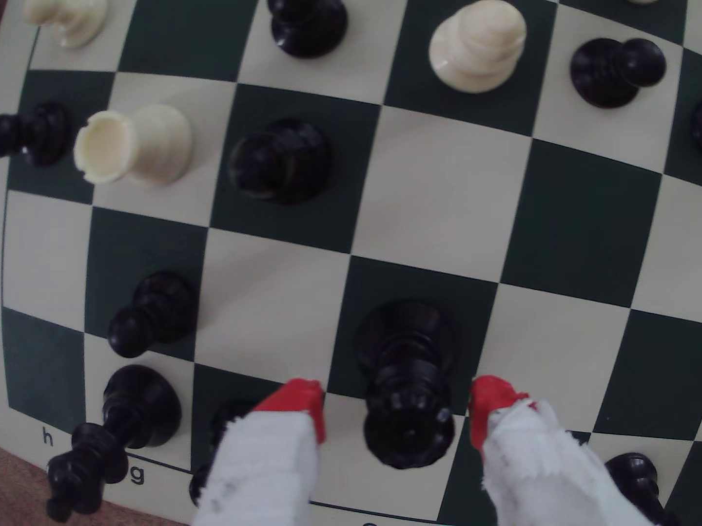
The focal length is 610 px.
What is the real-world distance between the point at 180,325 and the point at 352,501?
0.069 meters

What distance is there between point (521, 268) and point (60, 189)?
0.130 meters

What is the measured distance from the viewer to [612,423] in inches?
5.94

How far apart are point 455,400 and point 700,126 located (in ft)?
0.325

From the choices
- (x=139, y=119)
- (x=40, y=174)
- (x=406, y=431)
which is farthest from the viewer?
(x=40, y=174)

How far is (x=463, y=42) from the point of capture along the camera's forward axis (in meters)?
0.108

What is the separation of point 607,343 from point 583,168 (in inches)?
1.84

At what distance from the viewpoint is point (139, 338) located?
124 millimetres

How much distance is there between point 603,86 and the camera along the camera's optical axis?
0.423 feet

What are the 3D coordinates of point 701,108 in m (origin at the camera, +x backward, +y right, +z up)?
(-0.131, 0.091, 0.042)

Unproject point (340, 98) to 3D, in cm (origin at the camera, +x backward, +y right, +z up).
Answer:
(-14.2, -0.3, 4.0)

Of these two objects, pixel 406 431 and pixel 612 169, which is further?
pixel 612 169

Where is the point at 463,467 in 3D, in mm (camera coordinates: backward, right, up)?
(-156, 30, -57)

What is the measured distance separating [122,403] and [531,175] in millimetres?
120

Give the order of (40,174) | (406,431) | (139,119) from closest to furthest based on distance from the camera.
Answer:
(406,431) → (139,119) → (40,174)

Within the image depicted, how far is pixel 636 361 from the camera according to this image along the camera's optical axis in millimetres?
147

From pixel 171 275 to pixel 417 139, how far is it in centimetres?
7.1

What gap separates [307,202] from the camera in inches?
5.77

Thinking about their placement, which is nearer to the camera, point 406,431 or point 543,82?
point 406,431

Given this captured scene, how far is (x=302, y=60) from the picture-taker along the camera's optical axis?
140mm

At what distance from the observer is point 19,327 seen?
6.31 inches

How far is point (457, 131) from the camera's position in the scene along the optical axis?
0.141m

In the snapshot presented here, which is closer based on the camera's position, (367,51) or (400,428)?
(400,428)
